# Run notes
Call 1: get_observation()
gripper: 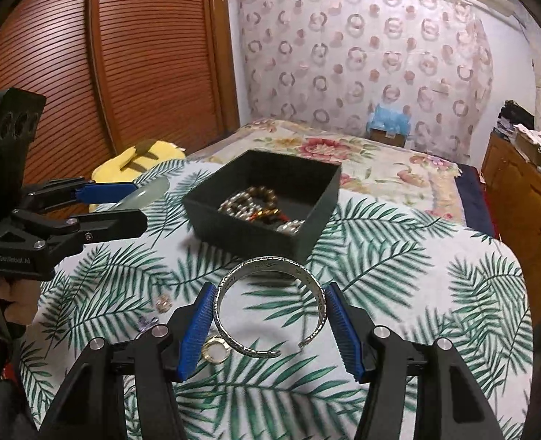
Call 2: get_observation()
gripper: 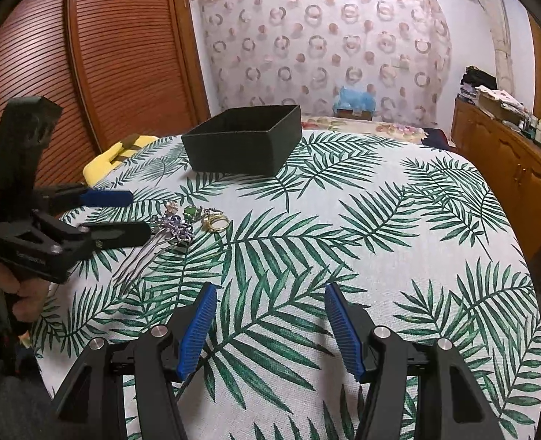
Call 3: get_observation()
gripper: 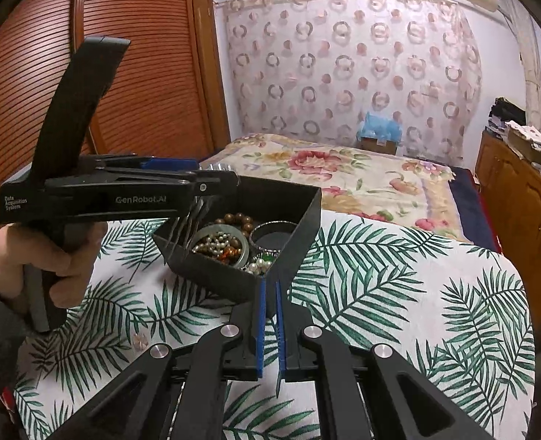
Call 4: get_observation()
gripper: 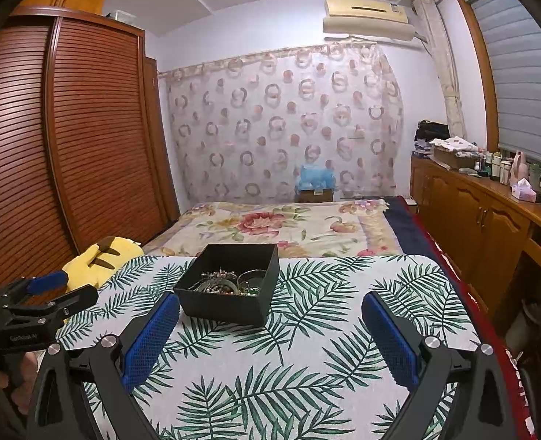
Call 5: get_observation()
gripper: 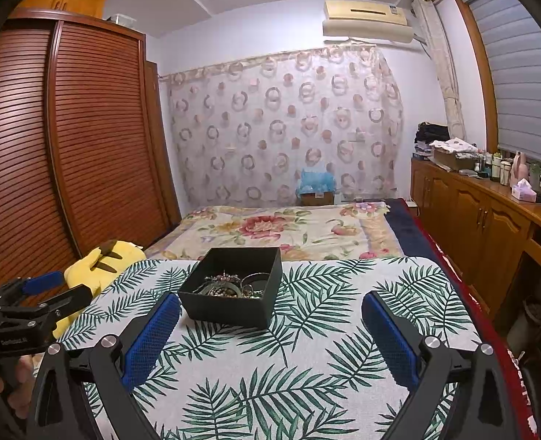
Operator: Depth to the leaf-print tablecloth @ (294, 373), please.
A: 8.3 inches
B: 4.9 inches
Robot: A
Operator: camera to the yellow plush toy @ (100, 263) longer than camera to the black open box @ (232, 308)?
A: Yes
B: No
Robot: A
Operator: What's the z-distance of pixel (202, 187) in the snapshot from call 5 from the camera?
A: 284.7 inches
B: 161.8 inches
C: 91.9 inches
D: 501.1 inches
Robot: C
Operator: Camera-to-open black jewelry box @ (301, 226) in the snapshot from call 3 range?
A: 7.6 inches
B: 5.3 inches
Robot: A
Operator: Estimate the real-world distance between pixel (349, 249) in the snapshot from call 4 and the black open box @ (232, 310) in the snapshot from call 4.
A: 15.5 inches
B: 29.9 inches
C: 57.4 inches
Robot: B
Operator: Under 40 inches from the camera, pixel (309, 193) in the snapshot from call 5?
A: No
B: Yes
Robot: A
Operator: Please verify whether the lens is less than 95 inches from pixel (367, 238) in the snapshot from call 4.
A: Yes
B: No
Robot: A
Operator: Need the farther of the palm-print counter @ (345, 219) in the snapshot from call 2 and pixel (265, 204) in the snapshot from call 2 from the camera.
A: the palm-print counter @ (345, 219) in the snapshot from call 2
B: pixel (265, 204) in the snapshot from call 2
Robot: B
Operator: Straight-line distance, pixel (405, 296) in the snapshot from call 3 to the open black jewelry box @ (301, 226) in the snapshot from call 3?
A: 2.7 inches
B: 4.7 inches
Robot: B
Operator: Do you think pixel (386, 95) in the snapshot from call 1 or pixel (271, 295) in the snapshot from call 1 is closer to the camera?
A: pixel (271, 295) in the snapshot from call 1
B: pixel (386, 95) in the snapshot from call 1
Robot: A
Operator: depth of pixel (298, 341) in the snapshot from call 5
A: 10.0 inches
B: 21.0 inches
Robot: A
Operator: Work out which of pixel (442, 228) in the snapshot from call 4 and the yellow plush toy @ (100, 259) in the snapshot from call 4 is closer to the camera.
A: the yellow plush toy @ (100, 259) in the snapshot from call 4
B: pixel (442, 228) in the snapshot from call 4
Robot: A
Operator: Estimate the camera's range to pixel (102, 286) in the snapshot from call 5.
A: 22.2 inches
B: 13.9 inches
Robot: A
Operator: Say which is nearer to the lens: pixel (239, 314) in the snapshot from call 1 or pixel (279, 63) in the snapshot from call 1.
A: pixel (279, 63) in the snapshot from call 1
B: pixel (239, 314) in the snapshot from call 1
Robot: B
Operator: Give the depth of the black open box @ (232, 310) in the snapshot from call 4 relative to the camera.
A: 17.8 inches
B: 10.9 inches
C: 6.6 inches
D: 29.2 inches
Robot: B
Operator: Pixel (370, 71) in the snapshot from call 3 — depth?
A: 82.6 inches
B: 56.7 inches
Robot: B
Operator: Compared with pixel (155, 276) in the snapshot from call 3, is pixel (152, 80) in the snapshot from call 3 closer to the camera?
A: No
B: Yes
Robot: A
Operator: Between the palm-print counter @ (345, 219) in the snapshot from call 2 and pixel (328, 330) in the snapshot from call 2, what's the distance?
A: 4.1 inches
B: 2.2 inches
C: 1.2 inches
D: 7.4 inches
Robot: A
